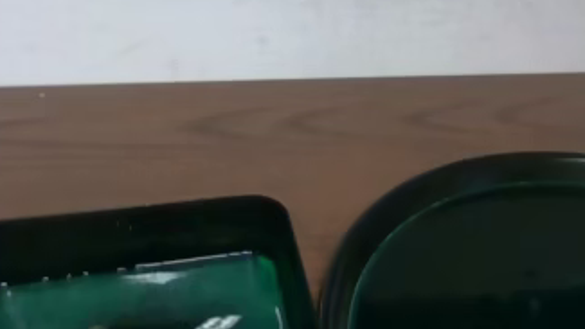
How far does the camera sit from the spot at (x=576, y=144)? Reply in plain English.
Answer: The camera sees the spot at (x=576, y=144) at a depth of 50.1 cm.
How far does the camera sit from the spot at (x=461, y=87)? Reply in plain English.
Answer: The camera sees the spot at (x=461, y=87) at a depth of 60.5 cm.
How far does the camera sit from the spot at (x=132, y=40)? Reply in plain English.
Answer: The camera sees the spot at (x=132, y=40) at a depth of 57.8 cm.
